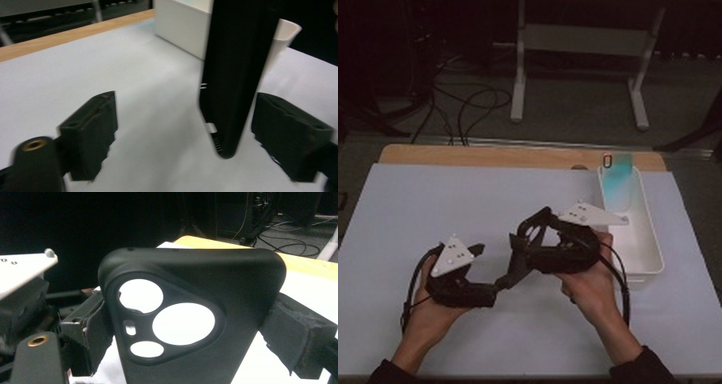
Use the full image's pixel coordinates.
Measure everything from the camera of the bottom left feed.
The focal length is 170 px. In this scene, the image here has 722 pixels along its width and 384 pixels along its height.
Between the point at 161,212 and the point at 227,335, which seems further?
the point at 161,212

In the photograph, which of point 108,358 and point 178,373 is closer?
point 178,373

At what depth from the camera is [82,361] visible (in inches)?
2.79

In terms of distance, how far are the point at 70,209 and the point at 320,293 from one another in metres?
0.932

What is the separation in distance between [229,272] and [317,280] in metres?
0.371

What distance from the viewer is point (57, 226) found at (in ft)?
2.461

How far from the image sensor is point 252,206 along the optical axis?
134.5 centimetres

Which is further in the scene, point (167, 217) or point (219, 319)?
point (167, 217)

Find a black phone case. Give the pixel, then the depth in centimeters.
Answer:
(199,272), 6.8 centimeters

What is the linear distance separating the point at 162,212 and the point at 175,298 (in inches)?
56.67

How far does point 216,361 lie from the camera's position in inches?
3.73

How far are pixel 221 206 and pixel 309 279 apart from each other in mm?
1243

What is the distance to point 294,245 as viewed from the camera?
146.6 cm

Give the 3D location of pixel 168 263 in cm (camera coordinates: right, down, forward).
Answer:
(0.0, -0.9, 6.7)

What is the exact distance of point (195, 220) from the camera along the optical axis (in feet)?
4.960

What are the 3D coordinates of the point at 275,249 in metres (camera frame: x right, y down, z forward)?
(0.921, -0.330, 1.485)

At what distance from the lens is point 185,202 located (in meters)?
1.398

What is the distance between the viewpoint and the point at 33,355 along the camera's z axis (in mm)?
57
